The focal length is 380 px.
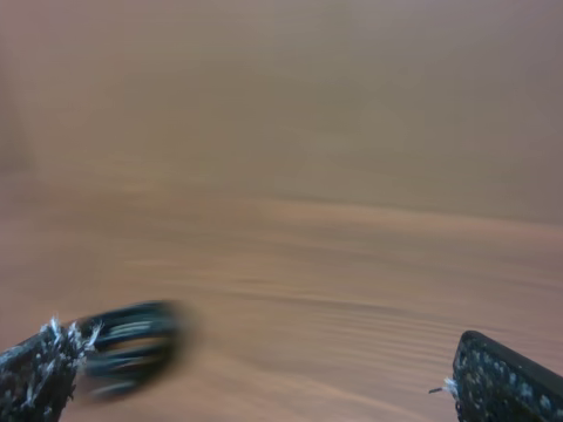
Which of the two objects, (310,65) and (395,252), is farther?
(310,65)

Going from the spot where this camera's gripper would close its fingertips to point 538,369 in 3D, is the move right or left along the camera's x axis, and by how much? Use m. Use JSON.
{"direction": "right", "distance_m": 0.051}

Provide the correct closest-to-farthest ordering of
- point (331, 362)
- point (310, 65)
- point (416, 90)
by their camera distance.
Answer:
point (331, 362), point (416, 90), point (310, 65)

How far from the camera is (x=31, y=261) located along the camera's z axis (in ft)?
1.743

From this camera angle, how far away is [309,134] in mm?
640

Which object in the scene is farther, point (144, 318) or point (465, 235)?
point (465, 235)

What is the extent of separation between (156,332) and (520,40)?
547 mm

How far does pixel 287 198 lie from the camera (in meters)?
0.686

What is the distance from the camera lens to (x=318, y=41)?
574 millimetres

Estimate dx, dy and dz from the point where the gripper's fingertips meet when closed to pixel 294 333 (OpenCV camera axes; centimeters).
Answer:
(1.6, 8.5, 27.8)

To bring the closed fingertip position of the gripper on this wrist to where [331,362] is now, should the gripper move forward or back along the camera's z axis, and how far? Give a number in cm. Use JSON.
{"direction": "forward", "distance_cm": 24.2}

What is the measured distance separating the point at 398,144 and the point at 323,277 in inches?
10.14

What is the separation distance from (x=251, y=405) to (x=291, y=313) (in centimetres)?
11.4

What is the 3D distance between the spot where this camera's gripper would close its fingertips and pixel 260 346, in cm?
28.2

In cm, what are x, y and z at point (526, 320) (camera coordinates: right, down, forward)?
(23.5, 10.6, 37.0)

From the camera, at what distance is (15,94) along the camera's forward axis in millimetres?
908

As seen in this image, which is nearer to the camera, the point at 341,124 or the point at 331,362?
the point at 331,362

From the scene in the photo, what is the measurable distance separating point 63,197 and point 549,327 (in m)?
0.823

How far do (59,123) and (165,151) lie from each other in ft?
1.044

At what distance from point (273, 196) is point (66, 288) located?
0.370m

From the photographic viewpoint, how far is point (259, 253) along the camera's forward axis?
51.7 centimetres

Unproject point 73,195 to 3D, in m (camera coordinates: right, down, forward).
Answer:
(-0.436, -0.033, 0.781)

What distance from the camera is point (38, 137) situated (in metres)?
0.937

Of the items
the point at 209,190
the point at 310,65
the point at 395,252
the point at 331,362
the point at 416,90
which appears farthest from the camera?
the point at 209,190

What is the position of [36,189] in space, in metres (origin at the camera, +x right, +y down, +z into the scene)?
(-0.546, -0.048, 0.829)

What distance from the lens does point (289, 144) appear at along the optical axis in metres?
0.662

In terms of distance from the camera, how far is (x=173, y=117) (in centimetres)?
74.0
